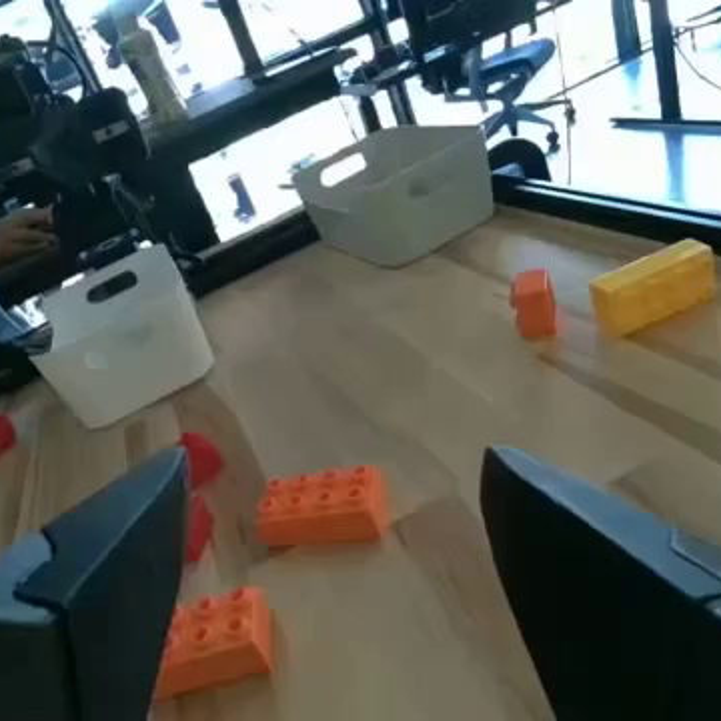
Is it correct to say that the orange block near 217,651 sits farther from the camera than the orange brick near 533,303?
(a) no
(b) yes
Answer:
a
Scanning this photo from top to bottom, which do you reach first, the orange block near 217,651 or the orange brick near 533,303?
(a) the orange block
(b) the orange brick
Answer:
b
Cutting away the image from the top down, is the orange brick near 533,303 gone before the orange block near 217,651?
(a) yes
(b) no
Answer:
a
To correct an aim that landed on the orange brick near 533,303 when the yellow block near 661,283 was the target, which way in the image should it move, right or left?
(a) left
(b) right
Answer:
b
